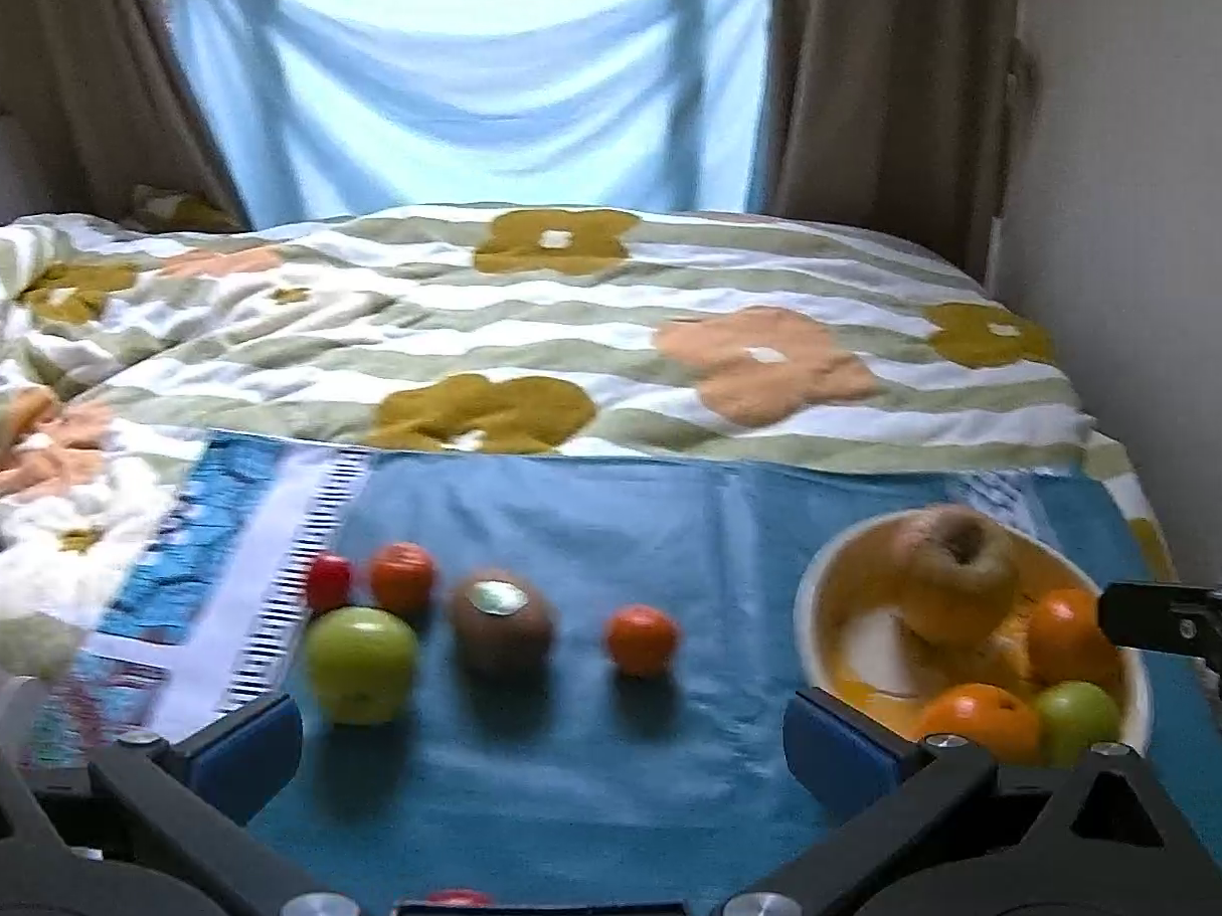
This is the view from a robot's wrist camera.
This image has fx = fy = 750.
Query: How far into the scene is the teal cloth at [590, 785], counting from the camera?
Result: Approx. 12.6 inches
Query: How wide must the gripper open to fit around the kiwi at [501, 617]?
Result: Approx. 1.9 inches
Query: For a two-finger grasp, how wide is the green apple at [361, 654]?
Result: Approx. 2.0 inches
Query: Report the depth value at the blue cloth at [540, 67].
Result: Approx. 55.1 inches
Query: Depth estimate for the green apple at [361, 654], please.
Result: Approx. 12.8 inches
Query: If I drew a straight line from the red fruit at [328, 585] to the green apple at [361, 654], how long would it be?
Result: Approx. 3.1 inches
